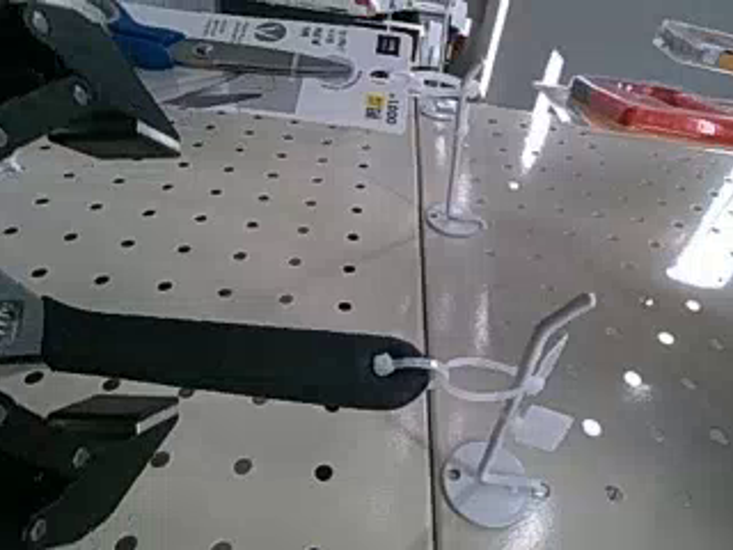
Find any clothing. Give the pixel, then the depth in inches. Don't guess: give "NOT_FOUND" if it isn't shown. NOT_FOUND
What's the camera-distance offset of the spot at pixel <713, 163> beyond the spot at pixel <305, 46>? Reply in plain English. About 6.8 inches further away.
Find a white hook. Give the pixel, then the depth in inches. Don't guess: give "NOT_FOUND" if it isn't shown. <509, 413>, 5.7 inches
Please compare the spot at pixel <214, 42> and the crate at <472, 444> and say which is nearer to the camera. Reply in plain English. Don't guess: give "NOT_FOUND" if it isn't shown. NOT_FOUND
